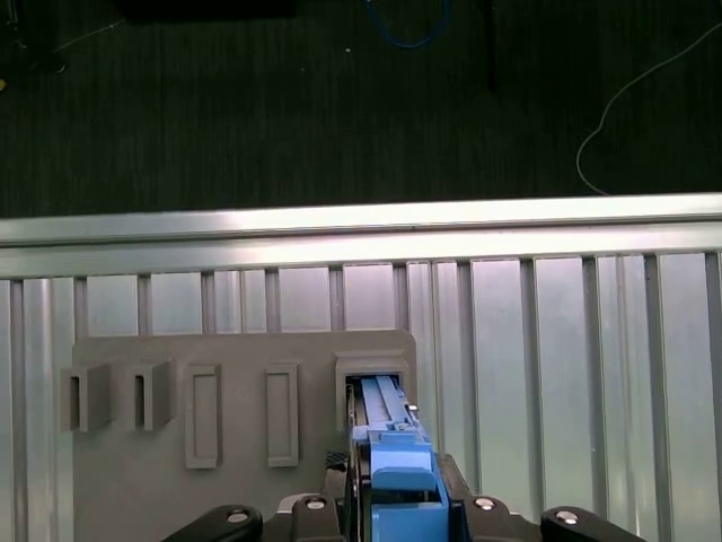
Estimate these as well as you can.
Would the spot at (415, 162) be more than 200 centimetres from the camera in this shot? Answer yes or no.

no

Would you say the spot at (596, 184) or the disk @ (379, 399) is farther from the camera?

the spot at (596, 184)

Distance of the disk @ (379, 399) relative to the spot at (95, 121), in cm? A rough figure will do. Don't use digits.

one hundred twenty-one centimetres

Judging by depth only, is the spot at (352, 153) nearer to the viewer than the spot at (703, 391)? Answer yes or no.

no

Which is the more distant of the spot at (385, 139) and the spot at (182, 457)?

the spot at (385, 139)

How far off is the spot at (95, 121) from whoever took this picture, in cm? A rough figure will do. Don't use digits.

one hundred nine centimetres

